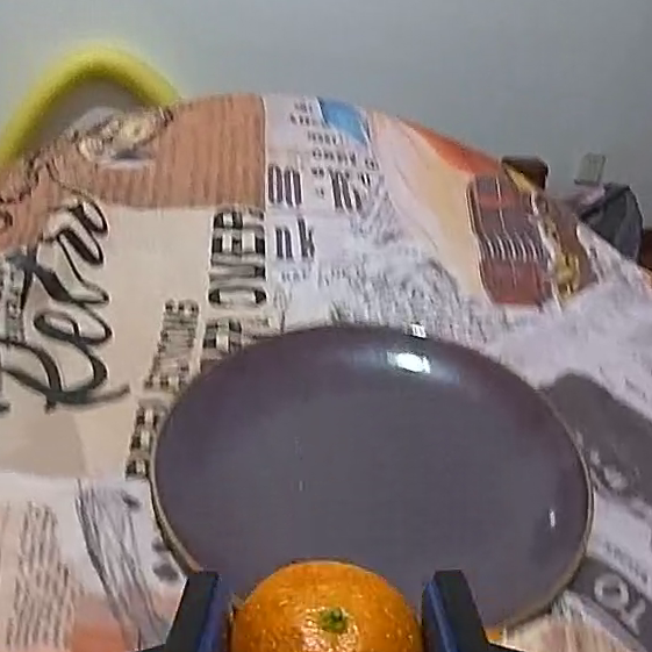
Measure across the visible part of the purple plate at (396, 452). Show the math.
Real size ≈ 19.6 cm
Edges: (157, 443), (591, 494)
Size in pixels = √((591 − 157)² + (494 − 443)²) = 437 px
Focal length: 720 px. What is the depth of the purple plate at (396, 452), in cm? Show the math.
Distance = focal length × real size / size in pixels = 720 × 19.6 / 437 = 32.3 cm
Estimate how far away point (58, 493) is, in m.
0.291
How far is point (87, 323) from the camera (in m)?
0.450
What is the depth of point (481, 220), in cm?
59.9
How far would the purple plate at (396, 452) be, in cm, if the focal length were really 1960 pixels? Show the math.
Distance = focal length × real size / size in pixels = 1960 × 19.6 / 437 = 87.9 cm
